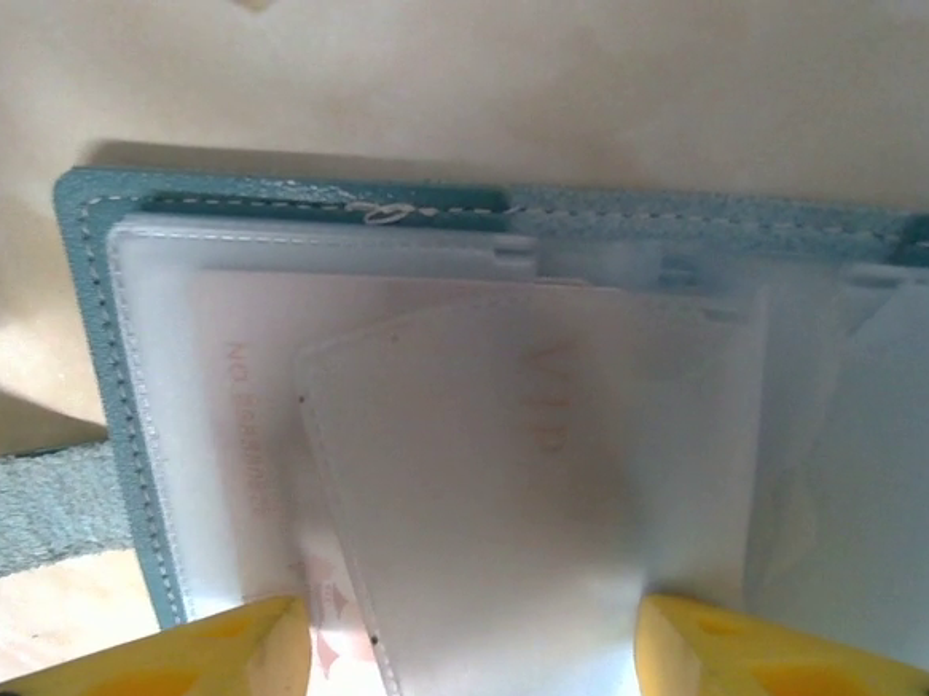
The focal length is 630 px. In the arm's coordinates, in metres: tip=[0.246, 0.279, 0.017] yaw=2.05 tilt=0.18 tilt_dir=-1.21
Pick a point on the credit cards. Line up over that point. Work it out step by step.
Credit cards: at (501, 478)
Going straight down, the gripper lands at: (474, 625)
Offset right in the picture ≈ 0.003 m
Offset up in the picture ≈ 0.025 m
Picture right, in the arm's axes = (cos(yaw), sin(yaw)) = (cos(2.05), sin(2.05)) = (-0.461, 0.887)
Picture up, in the arm's axes = (-sin(yaw), cos(yaw)) = (-0.887, -0.461)
Move = offset right × picture right + offset up × picture up = 0.003 × (-0.461, 0.887) + 0.025 × (-0.887, -0.461) = (-0.024, -0.009) m
Goal = tip + move = (0.246, 0.279) + (-0.024, -0.009) = (0.222, 0.270) m
Distance to move = √((-0.024)² + (-0.009)²) = 0.026 m
Lined up before moving (within 0.02 m)? 0.026 ≥ 0.02, so no
